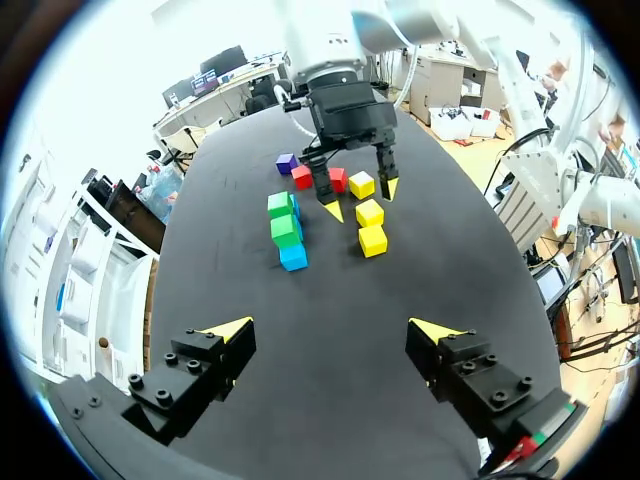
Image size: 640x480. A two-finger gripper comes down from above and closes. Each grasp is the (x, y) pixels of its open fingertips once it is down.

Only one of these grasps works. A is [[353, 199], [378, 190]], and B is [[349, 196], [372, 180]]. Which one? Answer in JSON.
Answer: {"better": "B", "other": "blocked"}

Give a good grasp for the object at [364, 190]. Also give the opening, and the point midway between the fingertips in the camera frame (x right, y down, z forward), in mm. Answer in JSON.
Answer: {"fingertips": [[348, 199], [374, 179]], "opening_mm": 65, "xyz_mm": [56, -94, 344]}

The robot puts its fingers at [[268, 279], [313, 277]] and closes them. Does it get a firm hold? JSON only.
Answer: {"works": false, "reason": "misses"}

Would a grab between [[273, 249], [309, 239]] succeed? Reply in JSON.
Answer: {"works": true}

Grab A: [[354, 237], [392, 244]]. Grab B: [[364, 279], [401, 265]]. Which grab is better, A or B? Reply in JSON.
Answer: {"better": "A", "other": "misses"}

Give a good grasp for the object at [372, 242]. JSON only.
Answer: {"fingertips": [[354, 250], [390, 239]]}

